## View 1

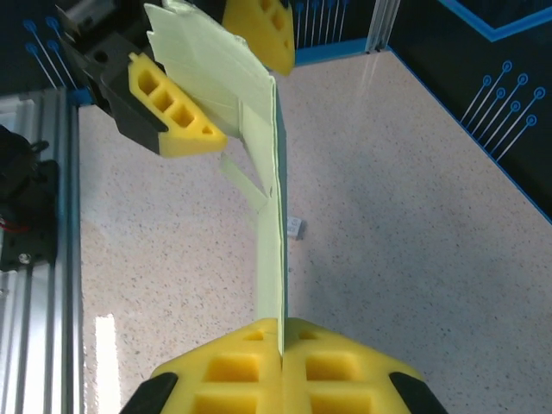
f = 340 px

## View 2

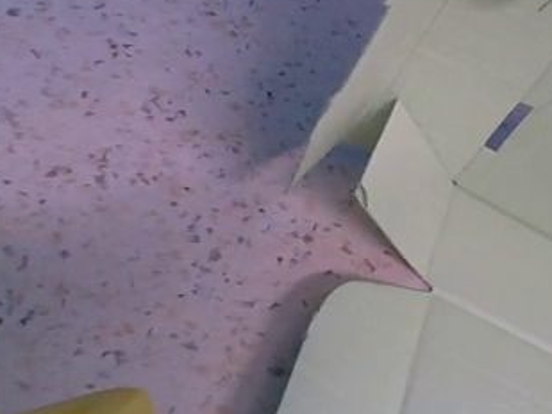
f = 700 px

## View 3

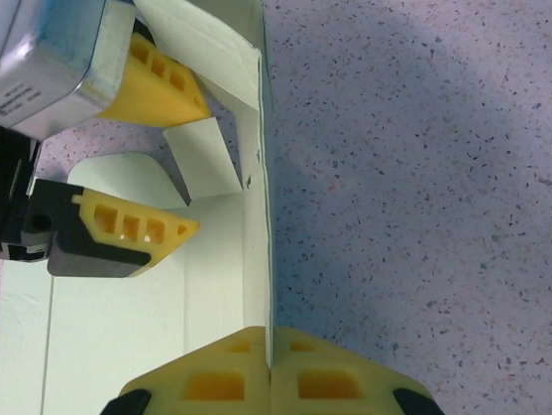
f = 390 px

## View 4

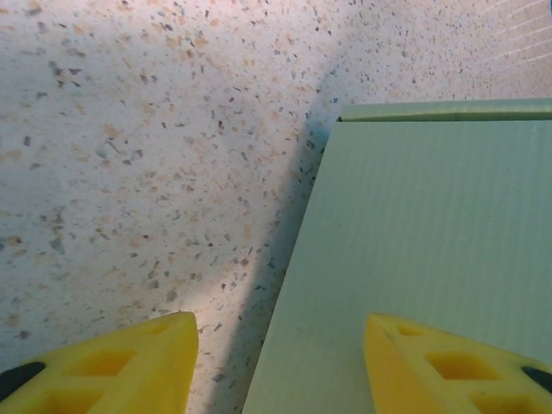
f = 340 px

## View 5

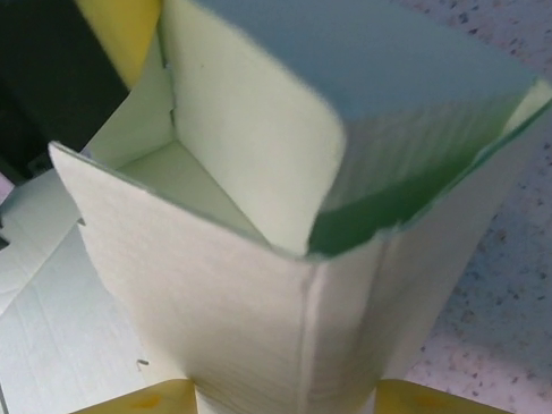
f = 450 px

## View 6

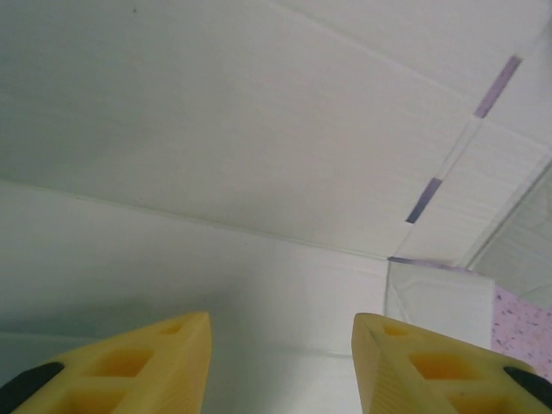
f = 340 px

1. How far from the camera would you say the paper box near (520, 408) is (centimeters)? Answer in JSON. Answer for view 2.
{"answer_cm": 20.7}
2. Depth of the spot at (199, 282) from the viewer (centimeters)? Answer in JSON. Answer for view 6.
{"answer_cm": 11.4}
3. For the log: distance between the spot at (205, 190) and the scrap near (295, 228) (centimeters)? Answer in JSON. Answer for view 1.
{"answer_cm": 16.5}
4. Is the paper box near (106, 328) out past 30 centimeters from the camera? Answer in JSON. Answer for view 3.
{"answer": false}
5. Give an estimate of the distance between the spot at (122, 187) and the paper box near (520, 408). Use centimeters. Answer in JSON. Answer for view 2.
{"answer_cm": 13.4}
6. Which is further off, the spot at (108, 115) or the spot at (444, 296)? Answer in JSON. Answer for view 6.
{"answer": "spot at (444, 296)"}
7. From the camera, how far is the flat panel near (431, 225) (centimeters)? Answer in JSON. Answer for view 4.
{"answer_cm": 10.3}
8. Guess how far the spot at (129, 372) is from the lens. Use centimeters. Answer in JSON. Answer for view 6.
{"answer_cm": 7.2}
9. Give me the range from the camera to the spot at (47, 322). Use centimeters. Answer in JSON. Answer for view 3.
{"answer_cm": 24.3}
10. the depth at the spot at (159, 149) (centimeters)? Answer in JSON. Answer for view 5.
{"answer_cm": 21.3}
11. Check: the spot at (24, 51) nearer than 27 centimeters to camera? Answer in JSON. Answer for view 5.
{"answer": true}
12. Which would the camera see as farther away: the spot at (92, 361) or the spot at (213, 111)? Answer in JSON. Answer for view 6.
{"answer": "spot at (213, 111)"}
